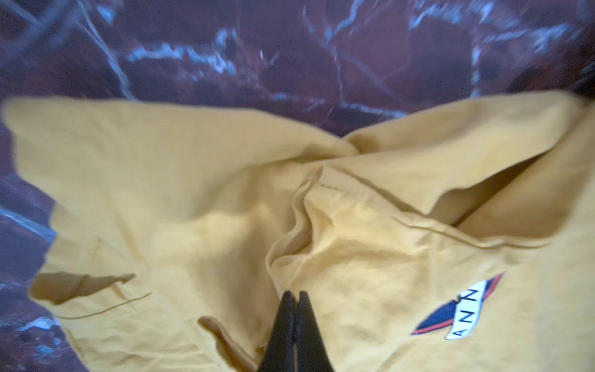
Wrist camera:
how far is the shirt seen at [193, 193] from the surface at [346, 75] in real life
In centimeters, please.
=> Around 10 centimeters.
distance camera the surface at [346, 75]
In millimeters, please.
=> Around 116 millimeters.
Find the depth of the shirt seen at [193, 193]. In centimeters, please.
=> Around 11 centimeters.
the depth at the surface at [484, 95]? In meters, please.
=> Around 0.12 meters.
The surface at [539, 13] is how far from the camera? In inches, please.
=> Around 4 inches.
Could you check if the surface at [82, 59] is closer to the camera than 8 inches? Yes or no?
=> Yes.
